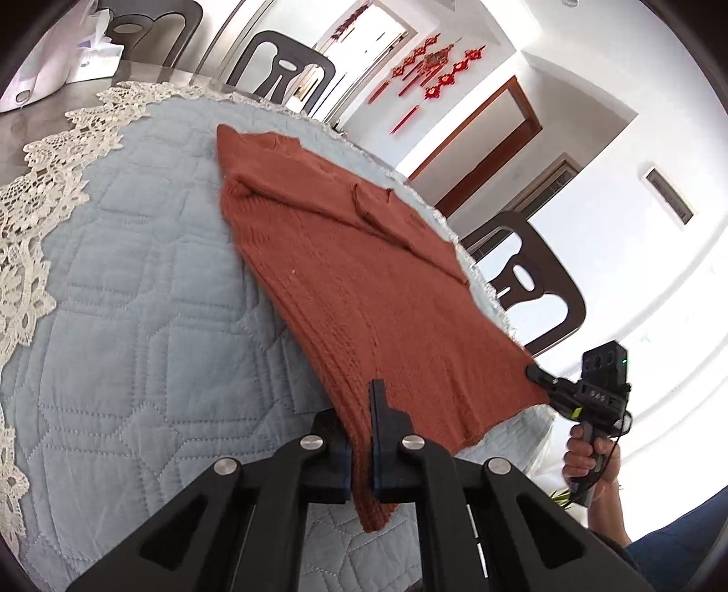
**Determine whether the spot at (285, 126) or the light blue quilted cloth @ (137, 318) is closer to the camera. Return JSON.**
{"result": "light blue quilted cloth @ (137, 318)"}

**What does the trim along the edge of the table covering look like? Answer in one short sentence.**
It is a cream-coloured, lacy trim with an openwork pattern and a scalloped edge.

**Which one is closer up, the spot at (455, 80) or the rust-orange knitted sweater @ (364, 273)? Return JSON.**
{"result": "rust-orange knitted sweater @ (364, 273)"}

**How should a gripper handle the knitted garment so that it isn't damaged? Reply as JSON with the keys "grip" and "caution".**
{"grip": "Pinch a fold or edge of the fabric gently but firmly", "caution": "Move slowly and avoid pulling hard, so the knit doesn't stretch or snag"}

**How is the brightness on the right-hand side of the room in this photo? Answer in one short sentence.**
The right side is very bright, with white areas that look washed out.

